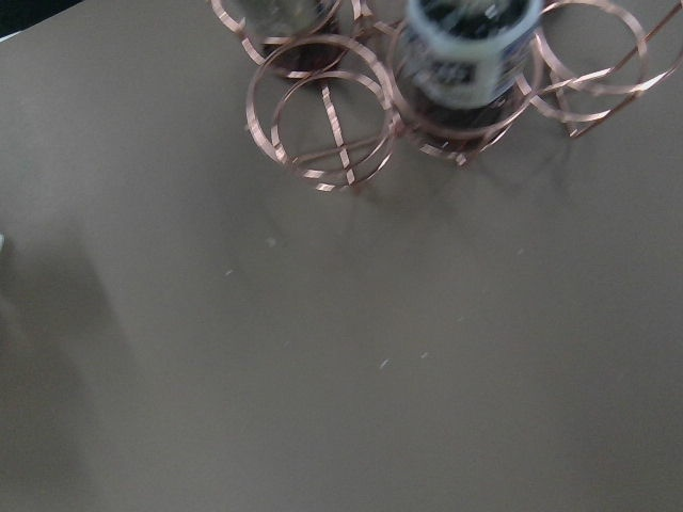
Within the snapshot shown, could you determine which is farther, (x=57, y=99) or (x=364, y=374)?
(x=57, y=99)

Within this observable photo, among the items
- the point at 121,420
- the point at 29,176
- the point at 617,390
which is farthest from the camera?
the point at 29,176

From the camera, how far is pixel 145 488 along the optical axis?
0.41 m

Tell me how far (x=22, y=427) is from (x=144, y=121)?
0.930ft

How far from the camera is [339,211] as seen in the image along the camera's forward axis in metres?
0.40

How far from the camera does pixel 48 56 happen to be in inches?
18.47

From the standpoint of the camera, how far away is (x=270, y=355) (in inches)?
15.75

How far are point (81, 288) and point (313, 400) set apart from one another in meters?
0.22

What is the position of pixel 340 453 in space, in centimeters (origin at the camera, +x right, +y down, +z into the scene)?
(-0.1, 15.4, 39.2)

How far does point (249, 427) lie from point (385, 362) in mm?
123

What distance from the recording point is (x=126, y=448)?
0.41m

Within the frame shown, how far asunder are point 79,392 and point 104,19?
1.128ft

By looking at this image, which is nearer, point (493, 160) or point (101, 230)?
point (493, 160)

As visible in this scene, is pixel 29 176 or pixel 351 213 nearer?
pixel 351 213

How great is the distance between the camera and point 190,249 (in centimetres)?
41.4

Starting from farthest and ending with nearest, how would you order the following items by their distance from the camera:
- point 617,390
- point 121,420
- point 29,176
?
point 29,176 > point 121,420 > point 617,390

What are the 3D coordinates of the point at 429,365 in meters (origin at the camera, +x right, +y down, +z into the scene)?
(0.068, 0.083, 0.388)

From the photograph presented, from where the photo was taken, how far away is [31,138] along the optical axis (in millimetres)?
457

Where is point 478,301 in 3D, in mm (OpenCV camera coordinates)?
(107, 33, 390)

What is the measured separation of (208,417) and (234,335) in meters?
0.07

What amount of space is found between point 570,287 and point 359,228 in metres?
0.17

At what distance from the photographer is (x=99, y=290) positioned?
1.376 feet

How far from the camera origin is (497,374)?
387 millimetres
